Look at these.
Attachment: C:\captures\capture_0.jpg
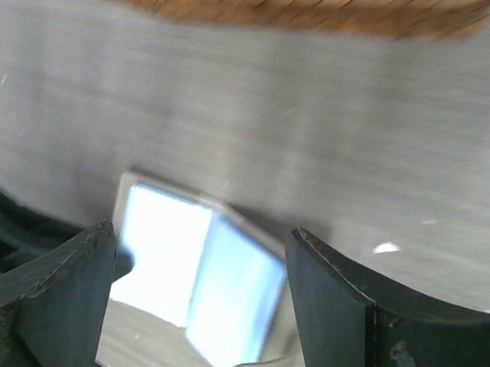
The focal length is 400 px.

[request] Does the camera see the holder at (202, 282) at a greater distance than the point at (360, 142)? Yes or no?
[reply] Yes.
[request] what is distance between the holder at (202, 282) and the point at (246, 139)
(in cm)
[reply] I get 9.9 cm.
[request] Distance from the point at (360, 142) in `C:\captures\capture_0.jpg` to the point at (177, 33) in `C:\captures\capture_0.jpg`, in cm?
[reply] Around 13.2 cm.
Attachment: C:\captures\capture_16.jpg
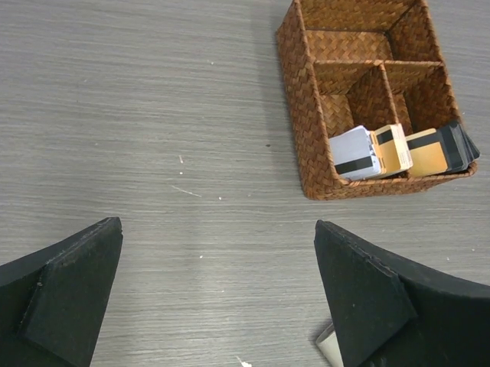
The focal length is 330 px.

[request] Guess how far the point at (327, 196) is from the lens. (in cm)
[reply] The point at (327, 196) sits about 41.1 cm away.
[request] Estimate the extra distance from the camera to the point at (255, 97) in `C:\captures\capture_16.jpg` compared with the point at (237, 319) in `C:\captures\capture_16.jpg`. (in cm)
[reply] Estimated 7.9 cm.
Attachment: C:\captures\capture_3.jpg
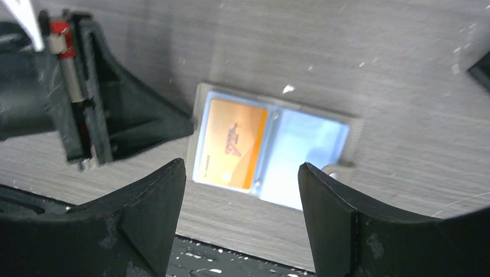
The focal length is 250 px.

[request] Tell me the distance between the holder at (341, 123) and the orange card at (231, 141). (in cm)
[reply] About 10.5 cm, straight-line.
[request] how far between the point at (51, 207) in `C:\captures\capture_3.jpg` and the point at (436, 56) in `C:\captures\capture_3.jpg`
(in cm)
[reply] About 45.0 cm.
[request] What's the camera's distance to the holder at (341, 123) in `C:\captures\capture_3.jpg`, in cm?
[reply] Roughly 23.2 cm.
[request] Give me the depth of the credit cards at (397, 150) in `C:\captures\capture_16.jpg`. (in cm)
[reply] That's 37.9 cm.
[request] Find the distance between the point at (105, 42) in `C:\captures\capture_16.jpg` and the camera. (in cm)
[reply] The depth is 41.6 cm.
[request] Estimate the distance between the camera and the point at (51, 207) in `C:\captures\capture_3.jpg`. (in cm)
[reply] Its depth is about 31.2 cm.
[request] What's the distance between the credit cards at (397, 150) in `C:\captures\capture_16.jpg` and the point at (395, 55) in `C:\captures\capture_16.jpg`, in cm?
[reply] They're about 22.0 cm apart.
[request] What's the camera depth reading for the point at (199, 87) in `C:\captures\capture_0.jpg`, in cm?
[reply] Roughly 25.4 cm from the viewpoint.
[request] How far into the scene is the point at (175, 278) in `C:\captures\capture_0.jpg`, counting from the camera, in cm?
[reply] About 28.1 cm.
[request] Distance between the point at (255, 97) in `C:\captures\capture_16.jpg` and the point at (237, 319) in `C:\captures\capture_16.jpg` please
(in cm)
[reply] approx 28.1 cm
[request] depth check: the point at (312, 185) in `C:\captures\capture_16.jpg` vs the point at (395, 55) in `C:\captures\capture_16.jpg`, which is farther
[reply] The point at (395, 55) in `C:\captures\capture_16.jpg` is the farther one.
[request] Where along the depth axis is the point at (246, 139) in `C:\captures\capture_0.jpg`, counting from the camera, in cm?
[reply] The depth is 25.1 cm.
